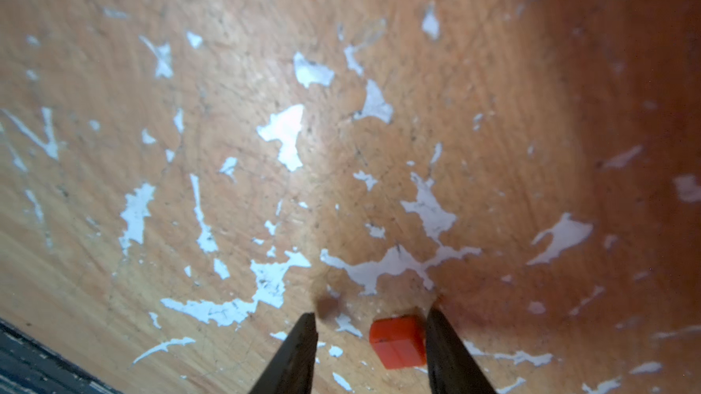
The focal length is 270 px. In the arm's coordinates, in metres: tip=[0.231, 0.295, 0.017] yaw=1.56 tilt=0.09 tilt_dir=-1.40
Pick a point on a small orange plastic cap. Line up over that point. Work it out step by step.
Small orange plastic cap: at (396, 335)
Spot straight below the gripper: (373, 325)
Error right in the image ≈ 0.008 m
Error up in the image ≈ -0.001 m
Image right, in the arm's axes = (cos(yaw), sin(yaw)) = (cos(1.56), sin(1.56)) = (0.011, 1.000)
Image up, in the arm's axes = (-sin(yaw), cos(yaw)) = (-1.000, 0.011)
Move = error right × image right + error up × image up = 0.008 × (0.011, 1.000) + (-0.001) × (-1.000, 0.011) = (0.001, 0.008) m
Goal = tip + move = (0.231, 0.295) + (0.001, 0.008) = (0.232, 0.303) m
Distance to move = √(0.001² + 0.008²) = 0.008 m
Lined up already (within 0.02 m)? 0.008 < 0.02, so yes
